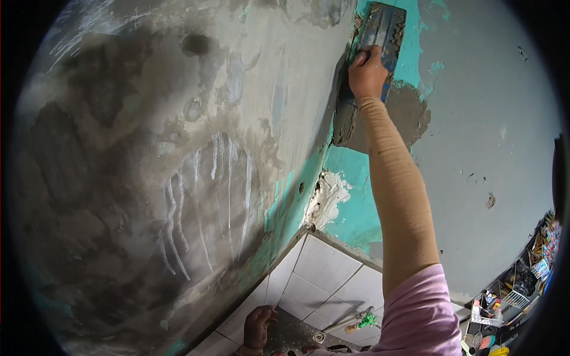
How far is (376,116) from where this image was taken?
281 millimetres

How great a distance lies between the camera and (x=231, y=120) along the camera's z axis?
0.17m

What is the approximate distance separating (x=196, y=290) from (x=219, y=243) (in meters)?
0.10

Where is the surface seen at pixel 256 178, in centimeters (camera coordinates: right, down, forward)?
(-4.2, -0.2, 25.8)

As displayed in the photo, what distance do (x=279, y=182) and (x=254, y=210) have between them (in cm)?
7.3

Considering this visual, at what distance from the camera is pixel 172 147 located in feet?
0.41

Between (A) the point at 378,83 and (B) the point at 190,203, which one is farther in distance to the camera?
(A) the point at 378,83

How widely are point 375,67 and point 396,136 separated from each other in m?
0.14

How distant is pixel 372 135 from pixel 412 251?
0.20 meters

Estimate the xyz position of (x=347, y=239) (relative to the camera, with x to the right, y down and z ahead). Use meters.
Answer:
(0.218, 0.213, 0.608)

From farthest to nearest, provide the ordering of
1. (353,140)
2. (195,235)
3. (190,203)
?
(353,140) > (195,235) > (190,203)

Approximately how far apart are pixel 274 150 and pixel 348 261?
1.880ft

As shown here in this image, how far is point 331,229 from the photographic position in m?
0.63

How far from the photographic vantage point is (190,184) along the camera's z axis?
158 mm

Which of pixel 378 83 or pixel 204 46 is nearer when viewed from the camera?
pixel 204 46

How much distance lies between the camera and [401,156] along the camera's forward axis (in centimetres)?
24.6

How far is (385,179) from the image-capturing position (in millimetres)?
247

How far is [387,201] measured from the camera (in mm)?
242

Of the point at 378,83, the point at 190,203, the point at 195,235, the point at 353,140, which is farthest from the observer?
the point at 353,140

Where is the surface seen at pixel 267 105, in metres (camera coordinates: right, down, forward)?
(-0.023, -0.090, 0.206)

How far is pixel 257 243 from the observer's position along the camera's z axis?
0.36 meters

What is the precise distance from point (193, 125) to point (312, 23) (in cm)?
22.3
